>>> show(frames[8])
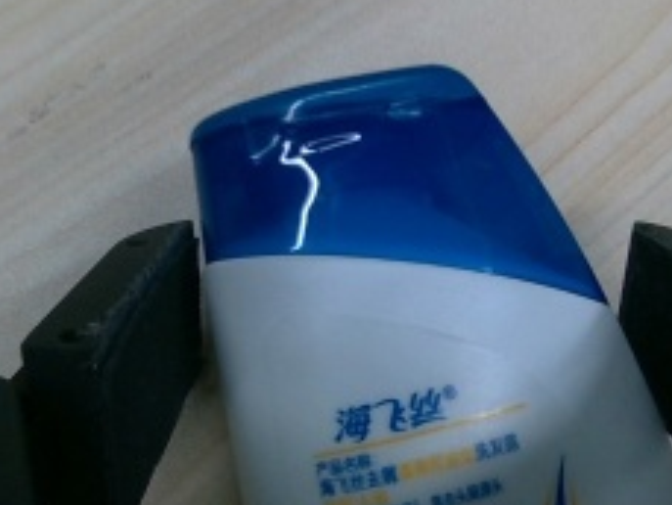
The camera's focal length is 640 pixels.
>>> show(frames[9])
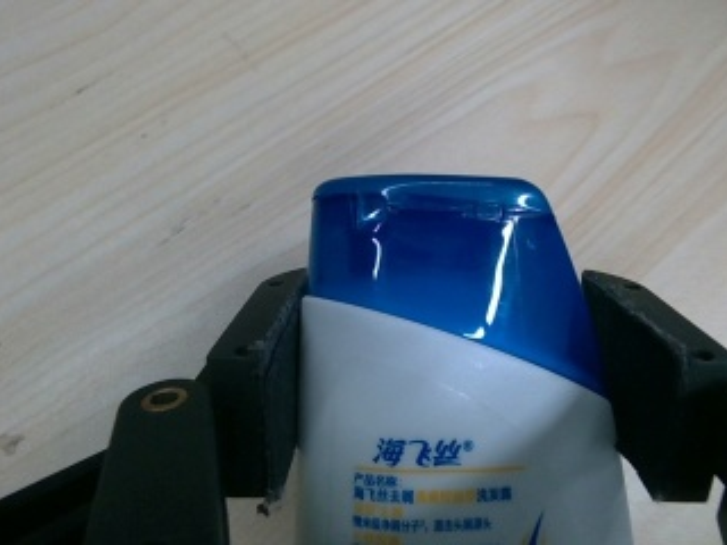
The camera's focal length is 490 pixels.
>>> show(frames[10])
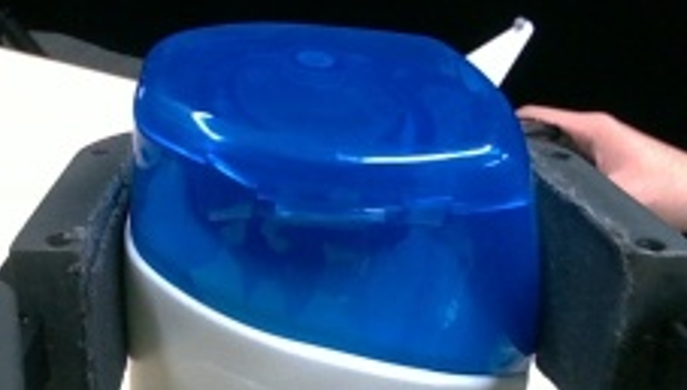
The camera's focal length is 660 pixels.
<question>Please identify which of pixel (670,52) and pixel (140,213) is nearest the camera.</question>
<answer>pixel (140,213)</answer>
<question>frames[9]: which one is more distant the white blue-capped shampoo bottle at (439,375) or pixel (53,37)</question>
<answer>pixel (53,37)</answer>
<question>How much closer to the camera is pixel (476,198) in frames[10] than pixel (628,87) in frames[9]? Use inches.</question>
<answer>3.4 inches</answer>
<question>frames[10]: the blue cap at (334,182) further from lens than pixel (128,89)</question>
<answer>no</answer>
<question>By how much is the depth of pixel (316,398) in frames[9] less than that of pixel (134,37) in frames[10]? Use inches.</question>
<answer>54.5 inches</answer>
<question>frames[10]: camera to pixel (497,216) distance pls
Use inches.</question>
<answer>3.0 inches</answer>
